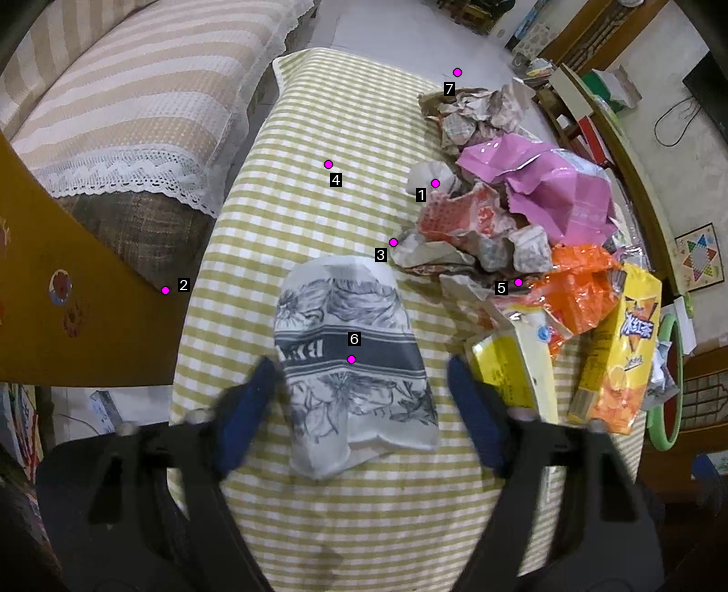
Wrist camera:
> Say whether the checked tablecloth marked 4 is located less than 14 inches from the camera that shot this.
Yes.
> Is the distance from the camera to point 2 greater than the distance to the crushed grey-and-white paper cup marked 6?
Yes.
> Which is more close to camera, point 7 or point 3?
point 3
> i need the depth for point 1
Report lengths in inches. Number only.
5.2
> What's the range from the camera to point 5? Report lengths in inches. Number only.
4.8
